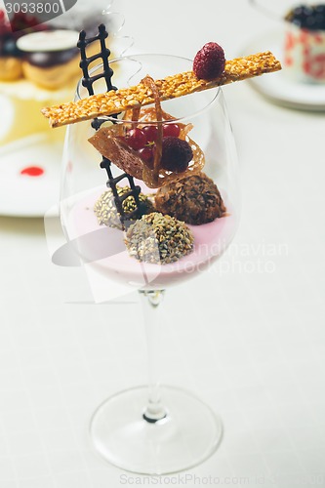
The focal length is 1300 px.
Q: What depth does the camera see point x=204, y=68 at? Don't use digits.
A: Sixty-nine centimetres
Q: How far away does the dark chocolate piece sit from the point where this was shot? Don't use digits.
A: Sixty-eight centimetres
Q: Estimate how far from the lens the raspberry near x=209, y=61 is. Don't use digits.
A: Sixty-nine centimetres
Q: what's the real distance the dessert garnish near x=163, y=90 to the dark chocolate piece near x=99, y=123
Don't use digits.
A: Four centimetres
Q: Based on this photo, what's the distance between the chocolate truffle near x=191, y=200 and the dessert in glass near x=152, y=222? Don't use digits.
A: Two centimetres
Q: Judging from the image, how far is point x=186, y=349 from the raspberry near x=209, y=61? Don't use digits.
A: Twenty-four centimetres
Q: Q: distance between point x=204, y=68 and point x=247, y=265? Don't use digits.
A: Twenty-six centimetres
Q: depth from camera for the dessert in glass
Don't use digits.
A: Sixty-nine centimetres
